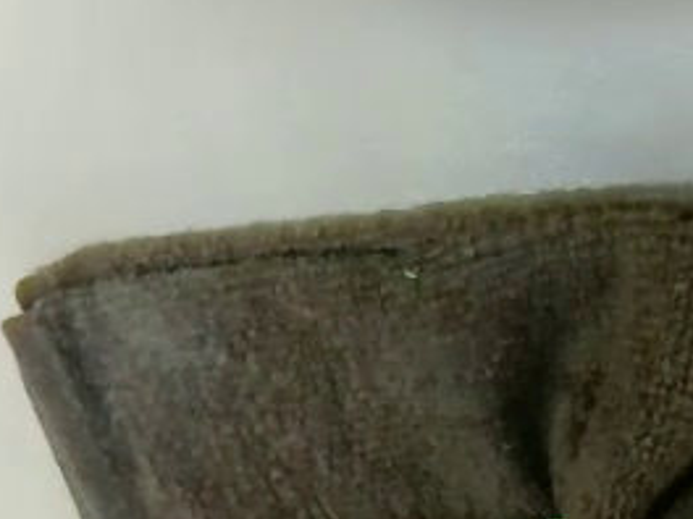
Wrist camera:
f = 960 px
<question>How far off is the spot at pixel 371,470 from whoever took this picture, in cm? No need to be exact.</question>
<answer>15 cm</answer>
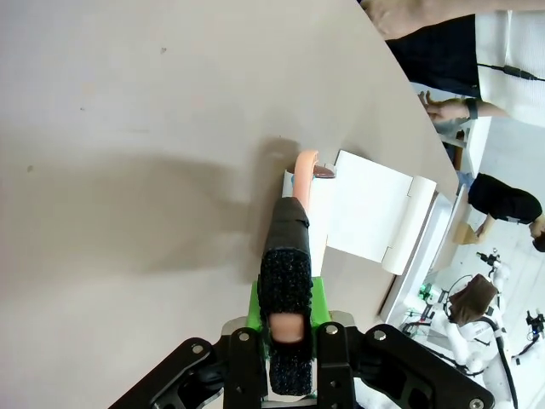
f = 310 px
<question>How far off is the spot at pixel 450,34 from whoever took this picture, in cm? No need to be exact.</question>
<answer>43 cm</answer>
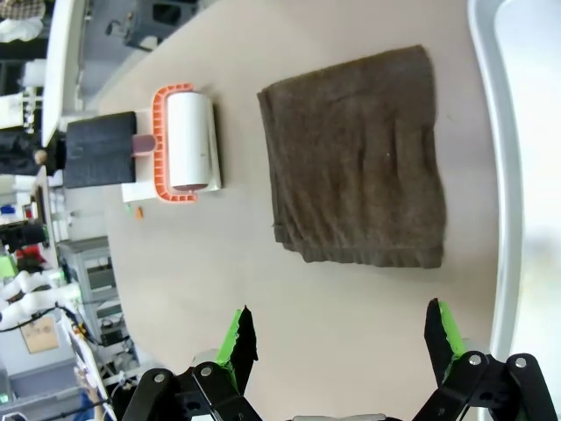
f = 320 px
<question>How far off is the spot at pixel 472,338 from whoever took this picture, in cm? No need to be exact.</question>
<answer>20 cm</answer>
